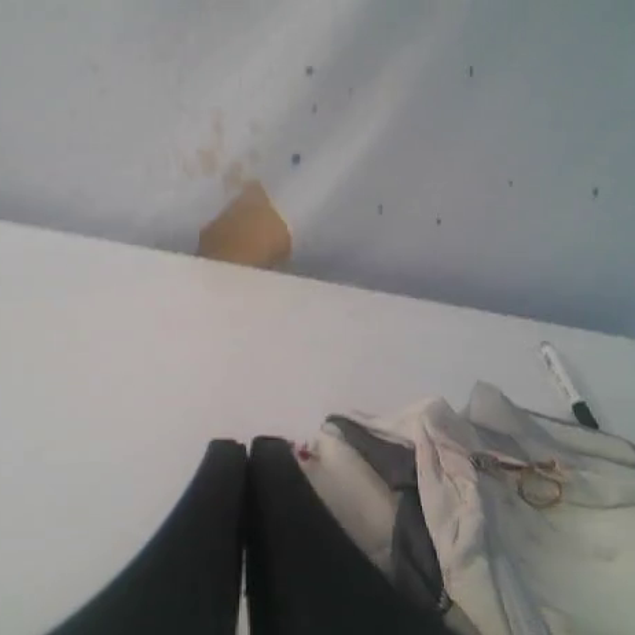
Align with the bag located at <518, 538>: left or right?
Right, as far as I can tell.

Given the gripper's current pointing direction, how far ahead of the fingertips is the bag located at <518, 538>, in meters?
Still 0.220 m.

